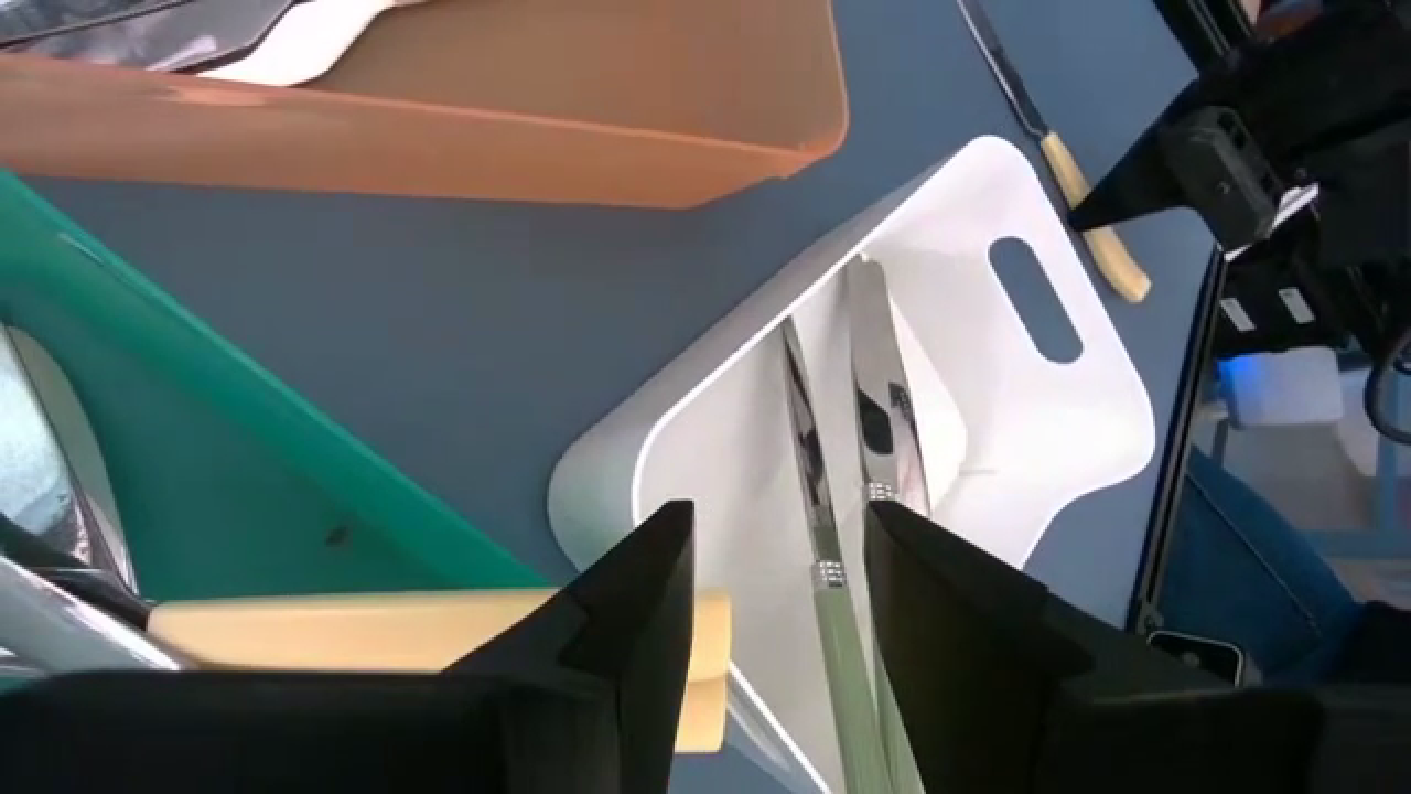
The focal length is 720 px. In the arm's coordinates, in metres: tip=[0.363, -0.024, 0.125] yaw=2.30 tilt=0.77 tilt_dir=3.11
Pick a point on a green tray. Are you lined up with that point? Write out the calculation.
Green tray: at (267, 508)
Where the gripper would land, going straight down: (508, 533)
Offset right in the image ≈ -0.064 m
Offset up in the image ≈ 0.006 m
Image right, in the arm's axes = (cos(yaw), sin(yaw)) = (cos(2.30), sin(2.30)) = (-0.666, 0.746)
Image up, in the arm's axes = (-sin(yaw), cos(yaw)) = (-0.746, -0.666)
Move = offset right * image right + offset up * image up = -0.064 * (-0.666, 0.746) + 0.006 * (-0.746, -0.666) = (0.038, -0.052) m
New position = tip + move = (0.363, -0.024) + (0.038, -0.052) = (0.401, -0.076) m
Distance to move = sqrt(0.038^2 + (-0.052)^2) = 0.064 m
Lined up (within 0.02 m)? 0.064 >= 0.02, so no
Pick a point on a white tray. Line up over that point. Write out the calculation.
White tray: at (1041, 433)
Where the gripper would land, going straight down: (508, 533)
Offset right in the image ≈ 0.207 m
Offset up in the image ≈ 0.040 m
Image right, in the arm's axes = (cos(yaw), sin(yaw)) = (cos(2.30), sin(2.30)) = (-0.666, 0.746)
Image up, in the arm's axes = (-sin(yaw), cos(yaw)) = (-0.746, -0.666)
Move = offset right * image right + offset up * image up = 0.207 * (-0.666, 0.746) + 0.040 * (-0.746, -0.666) = (-0.168, 0.128) m
New position = tip + move = (0.363, -0.024) + (-0.168, 0.128) = (0.195, 0.104) m
Distance to move = sqrt((-0.168)^2 + 0.128^2) = 0.211 m
Lined up before moving (within 0.02 m)? 0.211 >= 0.02, so no
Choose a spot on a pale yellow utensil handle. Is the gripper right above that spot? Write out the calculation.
Pale yellow utensil handle: at (1118, 267)
Where the gripper would land, going straight down: (508, 533)
Offset right in the image ≈ 0.339 m
Offset up in the image ≈ 0.148 m
Image right, in the arm's axes = (cos(yaw), sin(yaw)) = (cos(2.30), sin(2.30)) = (-0.666, 0.746)
Image up, in the arm's axes = (-sin(yaw), cos(yaw)) = (-0.746, -0.666)
Move = offset right * image right + offset up * image up = 0.339 * (-0.666, 0.746) + 0.148 * (-0.746, -0.666) = (-0.336, 0.154) m
New position = tip + move = (0.363, -0.024) + (-0.336, 0.154) = (0.027, 0.130) m
Distance to move = sqrt((-0.336)^2 + 0.154^2) = 0.370 m
Lined up (within 0.02 m)? 0.370 >= 0.02, so no
